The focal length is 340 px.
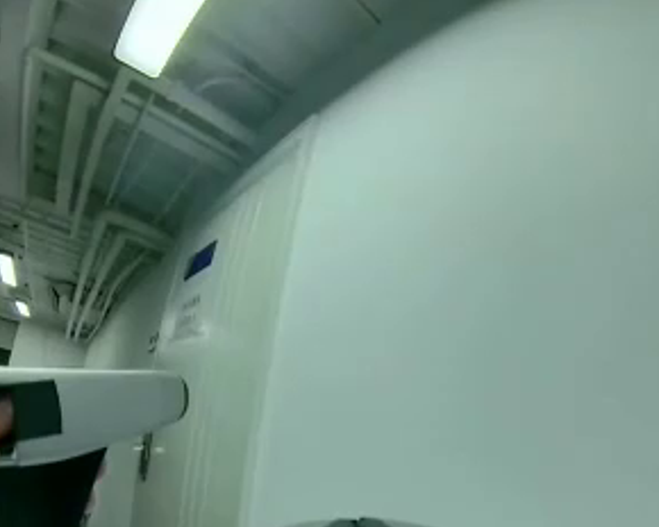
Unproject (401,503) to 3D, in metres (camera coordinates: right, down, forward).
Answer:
(0.093, 0.317, 0.377)

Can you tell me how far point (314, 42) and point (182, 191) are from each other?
101.1 cm

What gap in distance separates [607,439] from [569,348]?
0.11 meters

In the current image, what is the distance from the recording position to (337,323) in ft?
2.09

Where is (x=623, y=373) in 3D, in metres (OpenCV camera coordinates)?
(0.308, 0.100, 0.272)

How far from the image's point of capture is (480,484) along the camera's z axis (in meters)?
0.32

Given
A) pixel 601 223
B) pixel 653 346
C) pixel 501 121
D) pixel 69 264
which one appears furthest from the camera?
pixel 69 264

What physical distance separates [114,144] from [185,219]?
0.55 m

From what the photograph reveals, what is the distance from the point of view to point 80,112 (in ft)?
4.28

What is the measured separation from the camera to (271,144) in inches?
54.19

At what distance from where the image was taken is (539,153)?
0.48m

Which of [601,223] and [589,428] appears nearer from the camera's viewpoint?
[589,428]

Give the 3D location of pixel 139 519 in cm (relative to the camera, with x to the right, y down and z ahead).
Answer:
(-72.1, 87.3, 94.1)

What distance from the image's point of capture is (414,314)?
1.693 feet

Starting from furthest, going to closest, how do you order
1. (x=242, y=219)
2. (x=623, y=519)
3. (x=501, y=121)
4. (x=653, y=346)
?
(x=242, y=219) > (x=501, y=121) > (x=653, y=346) > (x=623, y=519)

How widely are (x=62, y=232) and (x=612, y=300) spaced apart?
2661 millimetres

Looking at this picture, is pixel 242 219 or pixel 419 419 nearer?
pixel 419 419

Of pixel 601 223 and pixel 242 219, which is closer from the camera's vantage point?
pixel 601 223

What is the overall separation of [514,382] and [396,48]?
104.4 cm

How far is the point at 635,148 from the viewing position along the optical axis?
0.37 m

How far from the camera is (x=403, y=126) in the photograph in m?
0.79

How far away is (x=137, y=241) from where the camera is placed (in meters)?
1.99

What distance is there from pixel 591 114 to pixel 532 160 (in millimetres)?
121
